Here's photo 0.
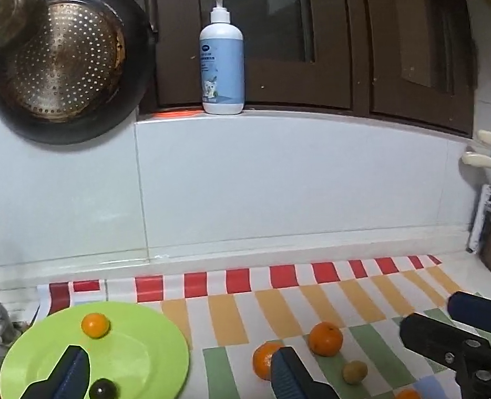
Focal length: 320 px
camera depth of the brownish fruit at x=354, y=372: 290mm
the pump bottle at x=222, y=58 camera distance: 411mm
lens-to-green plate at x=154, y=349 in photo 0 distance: 322mm
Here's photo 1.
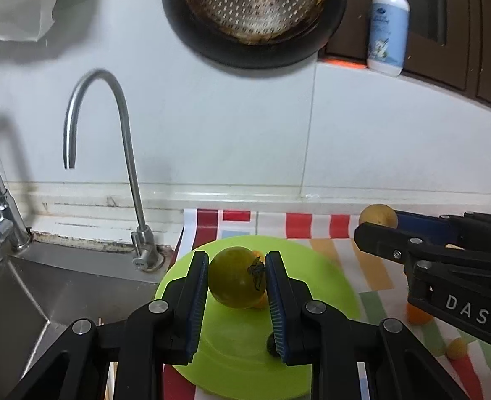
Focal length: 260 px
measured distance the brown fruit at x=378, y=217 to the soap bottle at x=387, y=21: 305mm
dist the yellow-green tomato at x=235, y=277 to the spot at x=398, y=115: 361mm
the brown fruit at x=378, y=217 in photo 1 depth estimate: 159mm
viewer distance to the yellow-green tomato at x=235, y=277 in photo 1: 108mm
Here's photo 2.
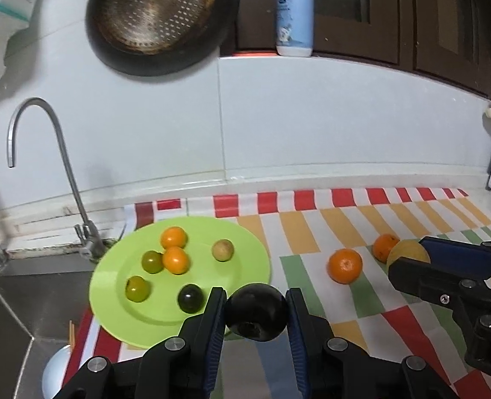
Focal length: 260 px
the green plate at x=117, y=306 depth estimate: 245mm
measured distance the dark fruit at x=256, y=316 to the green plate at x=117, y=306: 213mm
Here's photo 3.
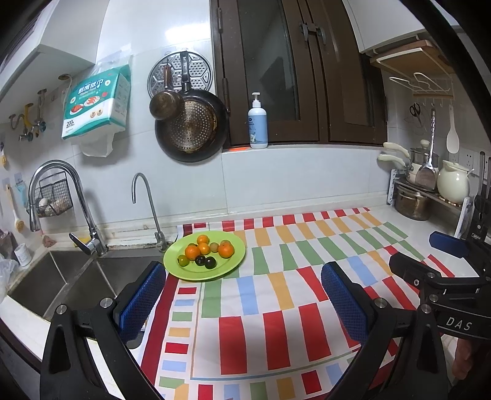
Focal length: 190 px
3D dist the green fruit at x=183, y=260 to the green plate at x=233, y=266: 128mm
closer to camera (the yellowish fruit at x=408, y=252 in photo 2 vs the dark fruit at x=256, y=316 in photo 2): the dark fruit
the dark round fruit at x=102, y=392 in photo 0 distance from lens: 237mm
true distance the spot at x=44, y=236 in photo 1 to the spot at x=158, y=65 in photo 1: 344mm
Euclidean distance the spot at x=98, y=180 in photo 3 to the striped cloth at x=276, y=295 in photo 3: 692mm
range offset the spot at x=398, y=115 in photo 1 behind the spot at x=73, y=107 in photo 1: 196mm
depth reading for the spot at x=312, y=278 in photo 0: 501mm
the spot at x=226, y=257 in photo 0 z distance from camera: 480mm
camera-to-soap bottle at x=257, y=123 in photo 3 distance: 545mm
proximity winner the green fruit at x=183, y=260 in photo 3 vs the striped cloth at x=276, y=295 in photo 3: the striped cloth
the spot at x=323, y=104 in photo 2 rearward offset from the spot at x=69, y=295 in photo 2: 106mm
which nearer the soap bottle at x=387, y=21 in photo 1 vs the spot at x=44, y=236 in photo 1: the soap bottle at x=387, y=21 in photo 1
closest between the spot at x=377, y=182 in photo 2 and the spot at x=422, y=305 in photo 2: the spot at x=422, y=305 in photo 2
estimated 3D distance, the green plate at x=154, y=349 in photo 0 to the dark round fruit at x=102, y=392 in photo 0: 91mm
